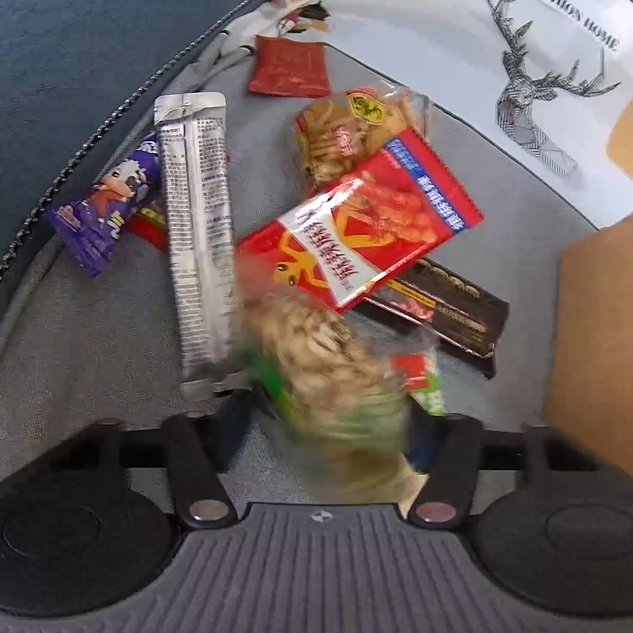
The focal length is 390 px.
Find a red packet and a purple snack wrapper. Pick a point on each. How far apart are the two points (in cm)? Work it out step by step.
Red packet: at (342, 243), depth ≈ 18.7 cm
Purple snack wrapper: at (88, 224), depth ≈ 14.9 cm
Difference in the image plane ≈ 11.6 cm
Depth difference = 18.7 − 14.9 = 3.8 cm
Straight-line distance = √(difference in the image plane² + depth difference²) = √(11.6² + 3.8²) = 12.2 cm
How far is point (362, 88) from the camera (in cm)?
19.9
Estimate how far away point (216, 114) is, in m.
0.185
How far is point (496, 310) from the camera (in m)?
0.223
